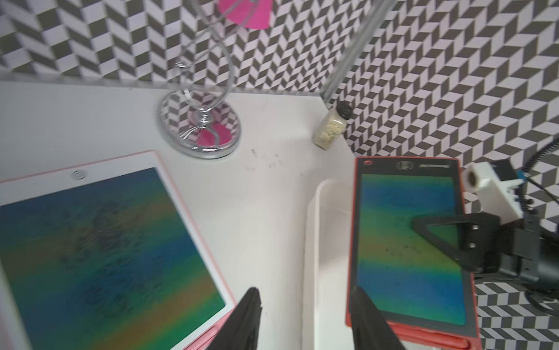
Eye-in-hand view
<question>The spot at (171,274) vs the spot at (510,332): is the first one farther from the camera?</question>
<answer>No.</answer>
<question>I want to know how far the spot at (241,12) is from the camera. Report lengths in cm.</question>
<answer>Roughly 32.4 cm.</answer>
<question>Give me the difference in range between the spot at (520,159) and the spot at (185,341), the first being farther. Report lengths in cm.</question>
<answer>Roughly 11.7 cm.</answer>
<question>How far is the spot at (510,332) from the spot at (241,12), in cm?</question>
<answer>Roughly 82.6 cm.</answer>
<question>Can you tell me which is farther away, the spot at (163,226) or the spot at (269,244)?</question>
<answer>The spot at (269,244).</answer>
